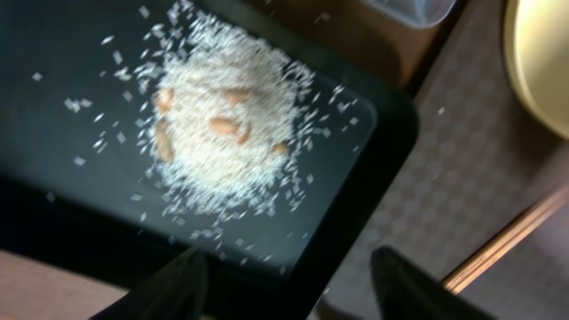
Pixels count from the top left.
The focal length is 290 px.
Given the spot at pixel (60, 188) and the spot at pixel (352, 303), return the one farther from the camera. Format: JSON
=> {"value": "spot at pixel (352, 303)"}
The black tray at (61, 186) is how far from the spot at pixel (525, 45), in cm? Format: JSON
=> {"value_cm": 34}
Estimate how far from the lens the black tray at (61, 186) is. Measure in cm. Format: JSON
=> {"value_cm": 20}
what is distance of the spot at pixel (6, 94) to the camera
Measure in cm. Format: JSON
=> {"value_cm": 18}
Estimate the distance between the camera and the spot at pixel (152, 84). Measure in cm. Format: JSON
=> {"value_cm": 19}
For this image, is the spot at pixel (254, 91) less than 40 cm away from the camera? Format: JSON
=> {"value": true}
